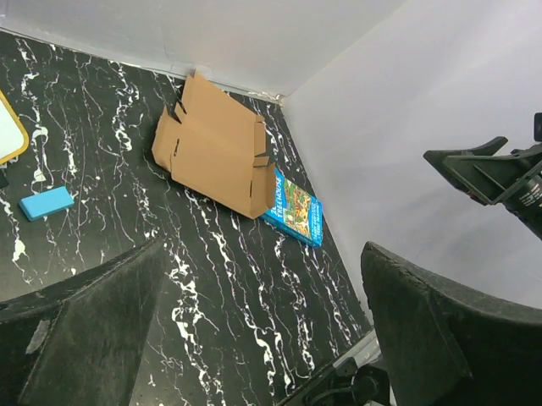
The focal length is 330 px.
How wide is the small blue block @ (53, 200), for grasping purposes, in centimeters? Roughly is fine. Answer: Looks like 3 cm.
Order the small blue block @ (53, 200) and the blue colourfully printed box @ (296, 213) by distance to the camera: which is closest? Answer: It's the small blue block.
